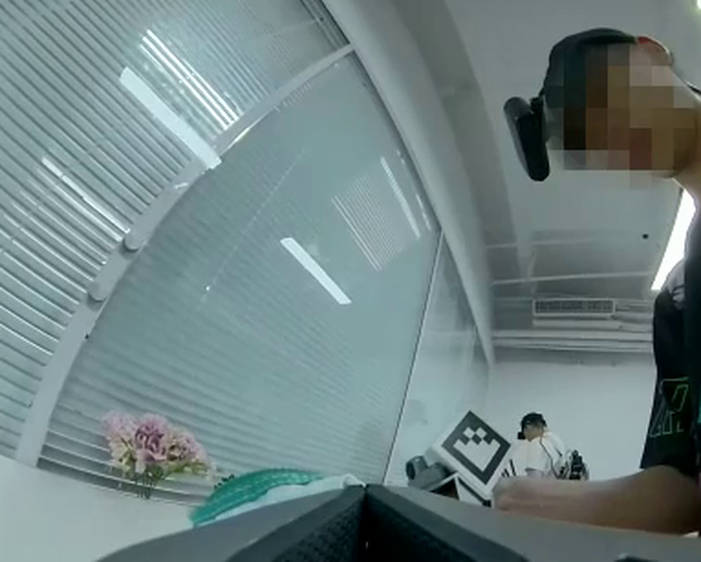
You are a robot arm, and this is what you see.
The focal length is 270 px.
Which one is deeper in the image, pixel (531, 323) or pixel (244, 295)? pixel (531, 323)
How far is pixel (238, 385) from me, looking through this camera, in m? 0.54
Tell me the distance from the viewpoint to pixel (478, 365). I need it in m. 2.43
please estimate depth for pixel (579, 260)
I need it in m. 2.41
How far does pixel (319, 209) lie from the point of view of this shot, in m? 0.83
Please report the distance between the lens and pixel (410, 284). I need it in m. 1.27
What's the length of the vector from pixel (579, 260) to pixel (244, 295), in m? 3.18
